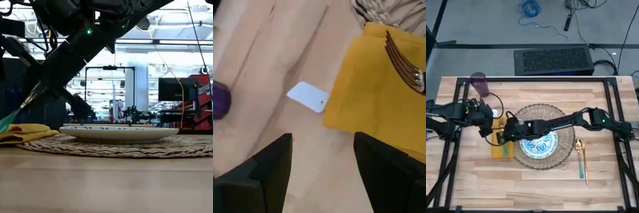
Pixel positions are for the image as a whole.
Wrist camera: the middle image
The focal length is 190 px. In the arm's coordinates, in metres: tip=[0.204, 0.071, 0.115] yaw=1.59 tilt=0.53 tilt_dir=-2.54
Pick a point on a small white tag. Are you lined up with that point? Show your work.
Small white tag: pixel (307, 96)
Spot straight below the gripper: (346, 134)
Offset right in the picture ≈ -0.052 m
Offset up in the picture ≈ 0.047 m
Picture right, in the arm's axes = (cos(yaw), sin(yaw)) = (cos(1.59), sin(1.59)) = (-0.019, 1.000)
Picture up, in the arm's axes = (-sin(yaw), cos(yaw)) = (-1.000, -0.019)
Move = offset right * picture right + offset up * picture up = -0.052 * (-0.019, 1.000) + 0.047 * (-1.000, -0.019) = (-0.046, -0.053) m
Target = tip + move = (0.204, 0.071) + (-0.046, -0.053) = (0.158, 0.018) m
Length of the move = sqrt((-0.046)^2 + (-0.053)^2) = 0.070 m
Lined up (within 0.02 m)? 0.070 >= 0.02, so no
